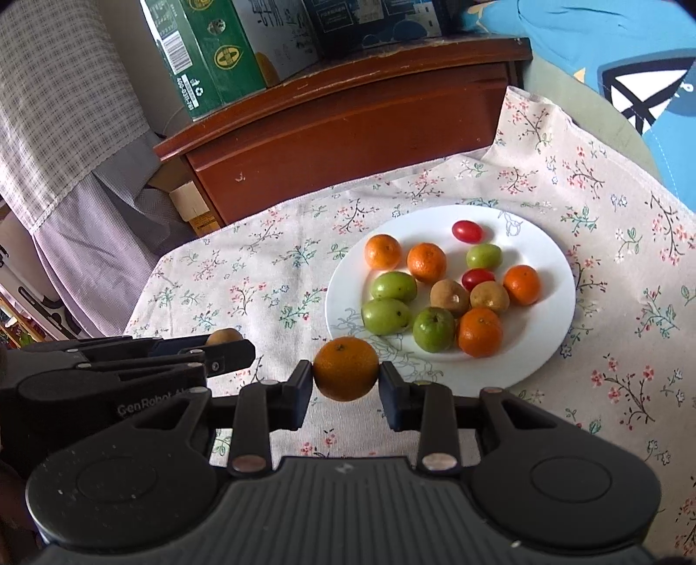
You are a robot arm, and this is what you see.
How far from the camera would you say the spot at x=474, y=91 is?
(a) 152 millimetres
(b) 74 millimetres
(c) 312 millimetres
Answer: (c) 312 millimetres
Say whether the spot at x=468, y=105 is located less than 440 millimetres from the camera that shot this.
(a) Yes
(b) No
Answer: (a) Yes
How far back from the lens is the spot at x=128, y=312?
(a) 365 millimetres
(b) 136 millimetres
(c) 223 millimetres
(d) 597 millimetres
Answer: (d) 597 millimetres
